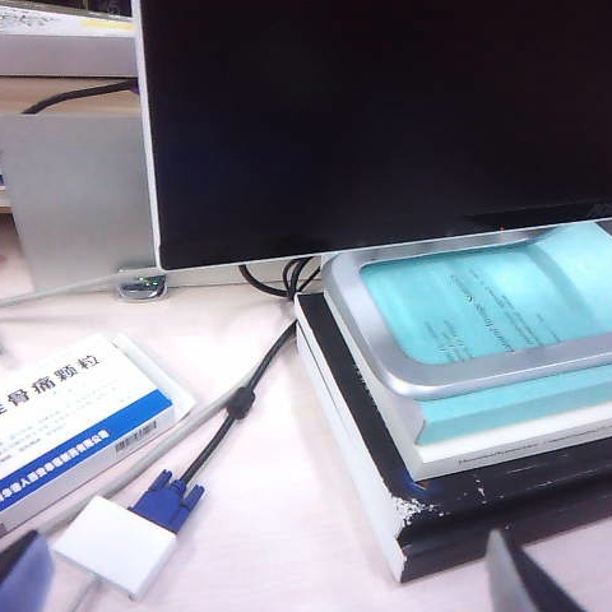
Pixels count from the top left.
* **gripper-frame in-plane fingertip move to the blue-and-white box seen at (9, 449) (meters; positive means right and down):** -0.192, 0.180
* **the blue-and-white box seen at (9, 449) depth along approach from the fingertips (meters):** 0.214
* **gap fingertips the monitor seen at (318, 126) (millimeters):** 198
